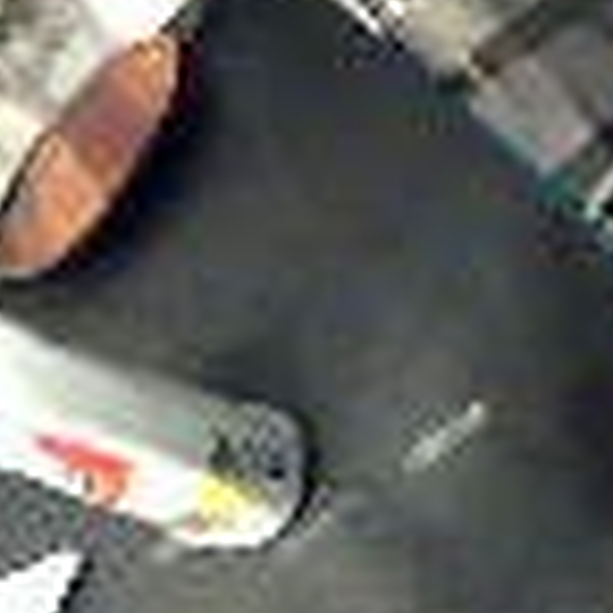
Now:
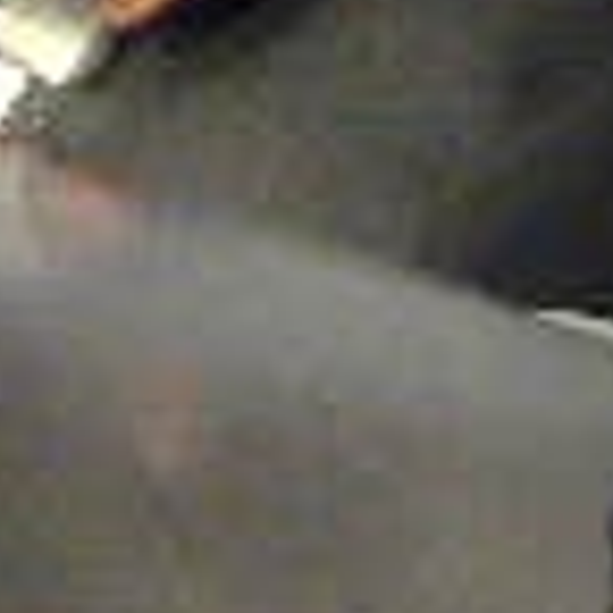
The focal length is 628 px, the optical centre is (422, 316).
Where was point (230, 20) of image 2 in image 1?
[83, 276]
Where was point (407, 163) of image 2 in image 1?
[171, 343]
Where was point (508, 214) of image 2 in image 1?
[208, 356]
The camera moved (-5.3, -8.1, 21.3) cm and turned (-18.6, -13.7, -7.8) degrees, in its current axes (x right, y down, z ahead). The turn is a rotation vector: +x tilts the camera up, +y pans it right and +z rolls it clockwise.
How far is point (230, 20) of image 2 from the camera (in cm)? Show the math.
Same point in image 1: (83, 276)
Lens distortion: too large to triangulate
Depth by eye ≈ 27.5 cm
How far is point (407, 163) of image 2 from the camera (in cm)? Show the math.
Same point in image 1: (171, 343)
Lens distortion: too large to triangulate
Depth by eye ≈ 17.5 cm
